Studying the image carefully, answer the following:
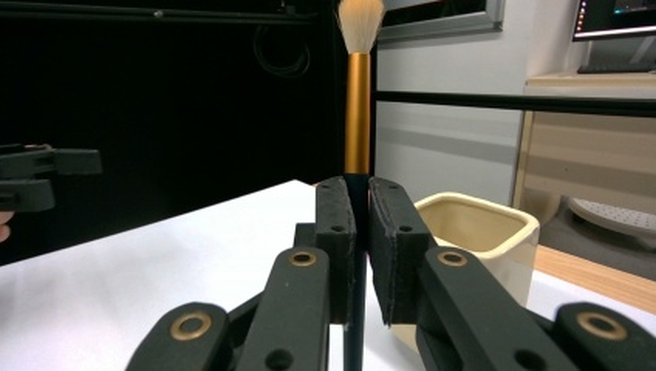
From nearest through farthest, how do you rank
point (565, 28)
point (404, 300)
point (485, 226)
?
point (404, 300) < point (485, 226) < point (565, 28)

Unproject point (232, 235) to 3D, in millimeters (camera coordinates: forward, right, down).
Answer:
(459, -129, 69)

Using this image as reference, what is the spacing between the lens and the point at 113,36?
1.080 metres

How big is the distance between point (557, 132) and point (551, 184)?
205 mm

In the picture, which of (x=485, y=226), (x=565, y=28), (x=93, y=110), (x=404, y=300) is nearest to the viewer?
(x=404, y=300)

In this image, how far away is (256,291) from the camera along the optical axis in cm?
34.2

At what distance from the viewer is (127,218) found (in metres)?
1.240

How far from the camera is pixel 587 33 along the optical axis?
1.358 m

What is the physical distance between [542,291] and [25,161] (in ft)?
1.638

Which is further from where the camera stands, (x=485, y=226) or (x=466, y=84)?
(x=466, y=84)

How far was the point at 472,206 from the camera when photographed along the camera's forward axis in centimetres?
26.5

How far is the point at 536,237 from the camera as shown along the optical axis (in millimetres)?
218

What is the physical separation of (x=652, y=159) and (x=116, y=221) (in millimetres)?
1792

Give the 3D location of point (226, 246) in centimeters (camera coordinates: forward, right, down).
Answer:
(43.3, -13.0, 7.9)

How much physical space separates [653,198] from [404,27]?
3.645 feet

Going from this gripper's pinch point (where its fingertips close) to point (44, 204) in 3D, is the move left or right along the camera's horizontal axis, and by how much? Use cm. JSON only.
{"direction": "left", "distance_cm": 22.3}

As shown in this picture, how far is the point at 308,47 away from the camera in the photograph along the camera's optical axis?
1.508 m

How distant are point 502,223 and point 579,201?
173.0 centimetres

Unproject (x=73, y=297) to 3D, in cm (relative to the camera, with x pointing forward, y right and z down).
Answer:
(34.6, -26.4, 11.7)

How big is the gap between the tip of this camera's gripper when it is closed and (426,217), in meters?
0.176

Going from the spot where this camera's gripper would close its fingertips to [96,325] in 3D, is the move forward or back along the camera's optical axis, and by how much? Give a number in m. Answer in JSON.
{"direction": "forward", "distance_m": 0.193}

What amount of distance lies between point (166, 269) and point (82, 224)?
1008 mm

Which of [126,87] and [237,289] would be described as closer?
[237,289]

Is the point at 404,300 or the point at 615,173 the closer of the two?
the point at 404,300

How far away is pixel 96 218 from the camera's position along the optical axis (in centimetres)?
117.3

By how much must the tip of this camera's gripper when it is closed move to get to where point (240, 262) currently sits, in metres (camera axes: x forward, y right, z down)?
(0.284, -0.111, 0.084)

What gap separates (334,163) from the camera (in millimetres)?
1602
